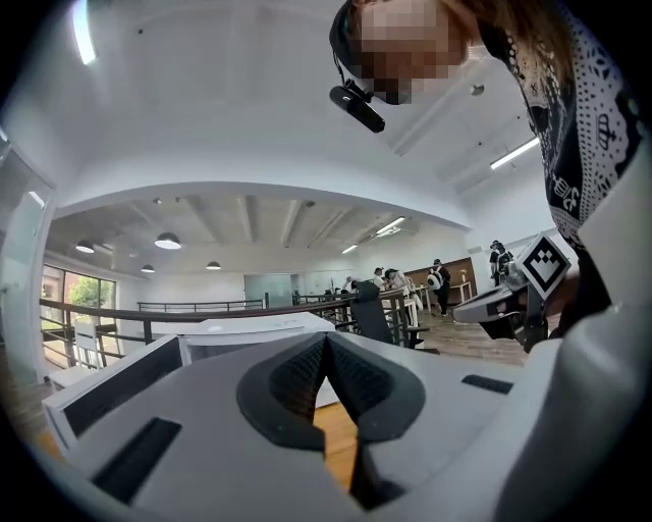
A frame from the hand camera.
I'd like the distance from the camera to the spot at 264,195. [m]
1.46m

Please determine whether the spot at 247,248 is closer to the camera than the spot at 232,154. Yes or no?
no

For this image, determine the depth of the spot at 435,337. [m]
2.08m

Please report the distance between the lens and the spot at 287,318. [m]
0.55m

The spot at 302,360 vs the spot at 196,245, which is nearer the lens?
the spot at 302,360

